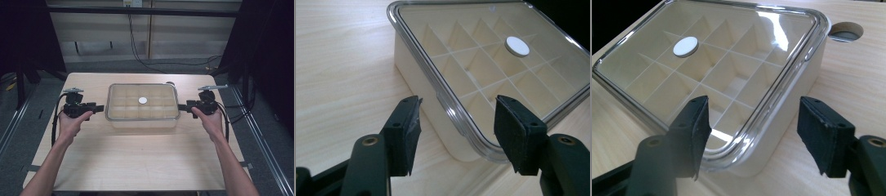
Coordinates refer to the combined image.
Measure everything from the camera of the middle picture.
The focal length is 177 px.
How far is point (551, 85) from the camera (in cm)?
28.8
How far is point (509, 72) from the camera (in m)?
0.295
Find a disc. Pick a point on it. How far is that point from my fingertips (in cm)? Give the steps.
Where the fingertips would meet: pixel (456, 108), depth ≈ 11.2 cm
Disc: pixel (517, 46), depth ≈ 23.5 cm
Ahead = object depth - fingertip depth = 23.5 - 11.2 = 12.3 cm
Right of the fingertips ≈ 9.3 cm
Down from the fingertips ≈ -7.5 cm
Total distance = √(ahead² + right² + down²) = √(12.3² + 9.3² + (-7.5)²) = 17.1 cm
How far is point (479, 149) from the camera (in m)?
0.137
